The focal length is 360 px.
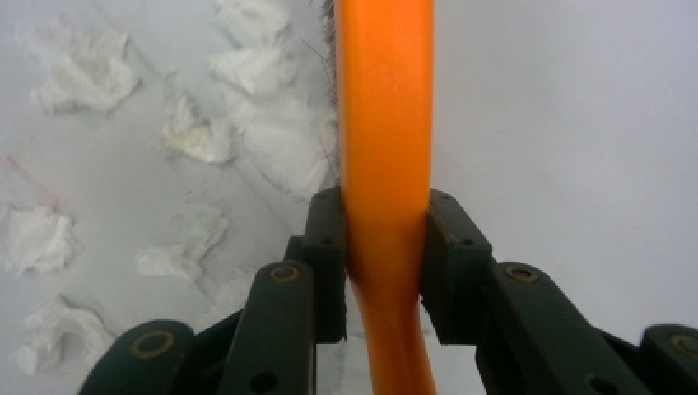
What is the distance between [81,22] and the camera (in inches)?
7.74

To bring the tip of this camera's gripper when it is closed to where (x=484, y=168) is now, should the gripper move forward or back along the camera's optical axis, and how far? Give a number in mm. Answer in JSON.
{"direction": "forward", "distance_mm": 60}

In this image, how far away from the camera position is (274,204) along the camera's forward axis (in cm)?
18.1

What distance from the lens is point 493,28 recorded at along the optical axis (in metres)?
0.174

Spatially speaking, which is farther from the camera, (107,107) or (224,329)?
(107,107)

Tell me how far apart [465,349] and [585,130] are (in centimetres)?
11.9

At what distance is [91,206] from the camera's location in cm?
19.1

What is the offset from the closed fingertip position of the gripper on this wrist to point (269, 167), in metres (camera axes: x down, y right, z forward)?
(-0.024, -0.049, 0.070)

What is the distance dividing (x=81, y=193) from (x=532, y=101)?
23.8cm

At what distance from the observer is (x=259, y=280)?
7.0cm

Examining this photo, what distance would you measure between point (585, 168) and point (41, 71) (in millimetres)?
289

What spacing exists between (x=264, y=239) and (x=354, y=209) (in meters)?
0.100

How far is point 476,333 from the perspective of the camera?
79mm

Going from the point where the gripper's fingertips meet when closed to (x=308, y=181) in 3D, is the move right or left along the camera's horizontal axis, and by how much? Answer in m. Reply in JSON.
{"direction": "left", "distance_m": 0.029}

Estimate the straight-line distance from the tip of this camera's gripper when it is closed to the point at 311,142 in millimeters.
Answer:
82

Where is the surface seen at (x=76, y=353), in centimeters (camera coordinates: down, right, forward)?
(8.2, -14.4, 18.8)

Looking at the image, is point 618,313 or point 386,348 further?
point 618,313

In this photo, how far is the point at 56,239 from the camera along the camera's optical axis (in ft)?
0.628

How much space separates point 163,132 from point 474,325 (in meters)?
0.178

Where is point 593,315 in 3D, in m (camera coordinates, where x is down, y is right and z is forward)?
(0.055, 0.115, 0.166)

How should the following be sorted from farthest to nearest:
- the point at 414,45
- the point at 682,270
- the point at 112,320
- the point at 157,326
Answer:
1. the point at 112,320
2. the point at 682,270
3. the point at 414,45
4. the point at 157,326

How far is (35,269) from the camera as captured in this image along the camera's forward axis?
0.192 meters

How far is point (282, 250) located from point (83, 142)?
0.126 meters

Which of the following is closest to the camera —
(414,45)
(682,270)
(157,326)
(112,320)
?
(157,326)

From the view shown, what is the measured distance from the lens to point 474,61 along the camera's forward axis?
0.174 metres

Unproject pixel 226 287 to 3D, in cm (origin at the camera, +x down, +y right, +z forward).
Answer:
(4.5, -6.1, 18.1)
